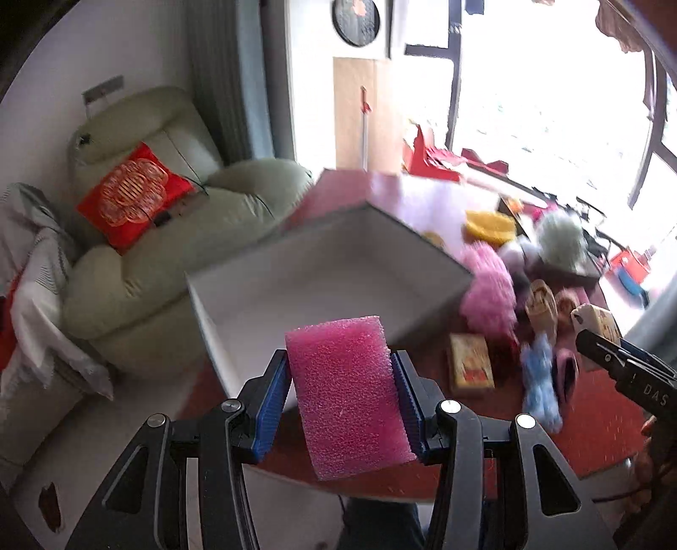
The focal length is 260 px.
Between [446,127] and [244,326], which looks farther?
[446,127]

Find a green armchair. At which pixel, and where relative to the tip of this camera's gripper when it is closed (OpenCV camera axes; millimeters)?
(169, 237), offset (-513, -190, 522)

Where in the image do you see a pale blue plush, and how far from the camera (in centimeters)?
(540, 389), 22.2 centimeters

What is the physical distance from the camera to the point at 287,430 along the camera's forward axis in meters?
0.25

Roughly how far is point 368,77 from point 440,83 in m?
0.79

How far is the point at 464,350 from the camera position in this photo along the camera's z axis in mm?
288

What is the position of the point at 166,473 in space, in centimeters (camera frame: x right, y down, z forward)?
(-4.8, 5.0, 4.6)

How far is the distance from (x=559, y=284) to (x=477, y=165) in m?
1.82

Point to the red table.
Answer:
[593,423]

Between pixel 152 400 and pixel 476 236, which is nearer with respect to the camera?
pixel 476 236

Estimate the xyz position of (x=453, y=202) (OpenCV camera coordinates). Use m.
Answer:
(0.282, -0.219, 0.585)

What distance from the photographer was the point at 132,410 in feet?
2.25

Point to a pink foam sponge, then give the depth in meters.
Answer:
(349, 389), 0.099 meters

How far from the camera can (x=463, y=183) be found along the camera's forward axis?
1.46 metres

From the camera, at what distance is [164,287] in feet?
1.95

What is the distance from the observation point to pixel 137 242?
2.263ft

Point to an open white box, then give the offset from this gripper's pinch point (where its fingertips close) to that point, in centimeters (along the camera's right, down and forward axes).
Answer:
[322,271], offset (-2.9, -6.3, 27.9)

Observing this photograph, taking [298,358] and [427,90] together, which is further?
[427,90]

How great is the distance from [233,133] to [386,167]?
3.810ft

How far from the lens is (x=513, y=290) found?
309mm

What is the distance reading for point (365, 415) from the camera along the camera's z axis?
0.10 meters

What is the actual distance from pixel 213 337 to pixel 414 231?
0.28 metres
